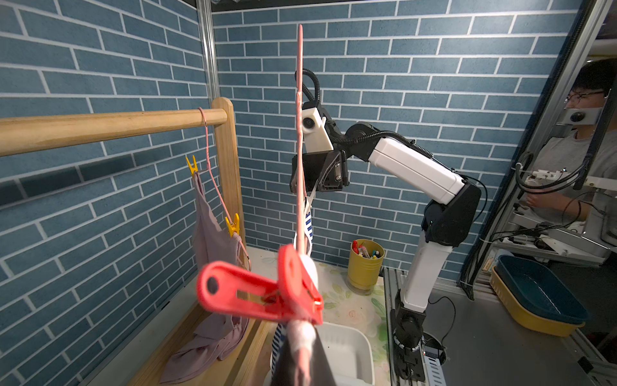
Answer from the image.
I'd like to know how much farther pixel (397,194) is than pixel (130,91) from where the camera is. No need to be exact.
258 millimetres.
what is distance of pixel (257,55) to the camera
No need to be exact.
738 millimetres.
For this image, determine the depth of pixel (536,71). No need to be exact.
561 millimetres.
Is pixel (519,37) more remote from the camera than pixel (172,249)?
No.
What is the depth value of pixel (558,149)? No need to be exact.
555 millimetres.
